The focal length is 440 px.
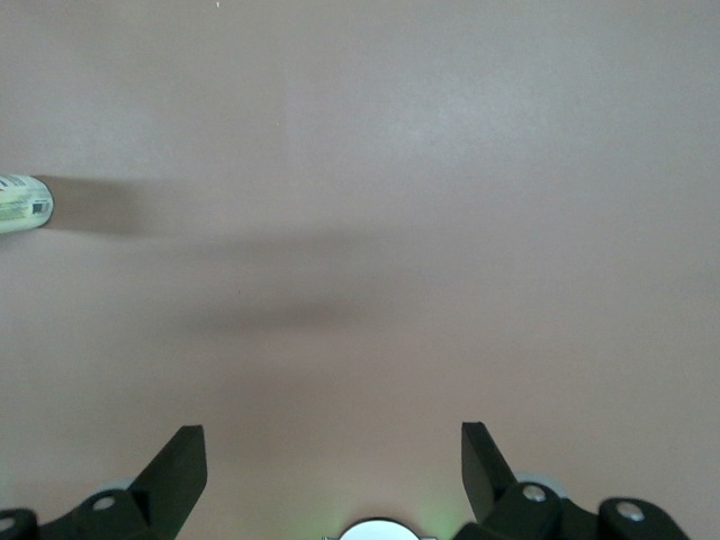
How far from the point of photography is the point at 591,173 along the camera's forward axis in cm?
55.8

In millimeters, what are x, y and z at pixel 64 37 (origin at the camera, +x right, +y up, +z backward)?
(-377, 297, -546)

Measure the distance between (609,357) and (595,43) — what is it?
415mm

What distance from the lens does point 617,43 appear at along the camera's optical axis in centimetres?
52.0

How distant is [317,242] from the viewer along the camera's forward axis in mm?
596

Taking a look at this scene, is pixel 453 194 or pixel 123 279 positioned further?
pixel 123 279

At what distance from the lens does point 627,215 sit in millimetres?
568

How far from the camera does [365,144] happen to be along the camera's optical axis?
563mm

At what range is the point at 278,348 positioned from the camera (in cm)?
63.6

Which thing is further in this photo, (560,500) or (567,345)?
(567,345)

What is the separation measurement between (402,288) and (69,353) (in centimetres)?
51.2

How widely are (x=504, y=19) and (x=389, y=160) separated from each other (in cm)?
21.4

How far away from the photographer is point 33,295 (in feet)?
2.079

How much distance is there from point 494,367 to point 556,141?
0.319m

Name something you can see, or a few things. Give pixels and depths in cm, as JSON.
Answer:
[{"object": "can", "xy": [24, 201], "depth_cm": 53.7}]

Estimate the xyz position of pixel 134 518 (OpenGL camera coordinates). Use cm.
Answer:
(-5.2, -5.6, -9.8)

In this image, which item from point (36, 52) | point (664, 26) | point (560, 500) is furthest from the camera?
point (36, 52)

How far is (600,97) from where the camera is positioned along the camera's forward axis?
0.536 metres
